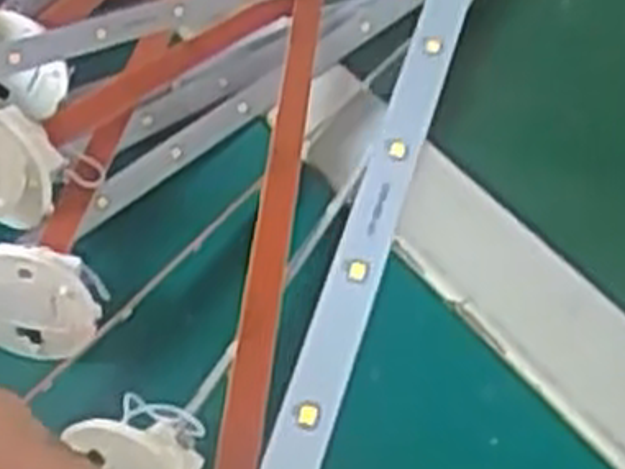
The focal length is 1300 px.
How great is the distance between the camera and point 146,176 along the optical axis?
16.11 inches

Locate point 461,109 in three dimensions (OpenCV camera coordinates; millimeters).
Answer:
(51, -43, 446)

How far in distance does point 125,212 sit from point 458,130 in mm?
120

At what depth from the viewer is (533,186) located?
0.436 meters

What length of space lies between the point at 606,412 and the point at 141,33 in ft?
0.614

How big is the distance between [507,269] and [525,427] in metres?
0.060

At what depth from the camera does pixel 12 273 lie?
0.339 meters

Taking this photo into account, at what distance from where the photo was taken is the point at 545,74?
18.41 inches

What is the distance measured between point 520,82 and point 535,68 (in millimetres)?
11

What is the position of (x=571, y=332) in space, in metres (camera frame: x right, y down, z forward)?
(0.073, 0.027, 0.376)

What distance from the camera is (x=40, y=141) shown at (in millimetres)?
371

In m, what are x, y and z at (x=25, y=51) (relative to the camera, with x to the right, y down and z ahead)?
(-0.085, -0.054, 0.381)

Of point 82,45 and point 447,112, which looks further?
point 447,112

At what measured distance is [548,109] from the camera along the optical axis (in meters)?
0.456

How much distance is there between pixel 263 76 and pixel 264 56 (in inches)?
0.57

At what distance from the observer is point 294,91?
45.3 cm

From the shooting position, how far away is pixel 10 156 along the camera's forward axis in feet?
1.166

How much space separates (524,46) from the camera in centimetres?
48.3

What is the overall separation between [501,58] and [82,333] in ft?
0.660
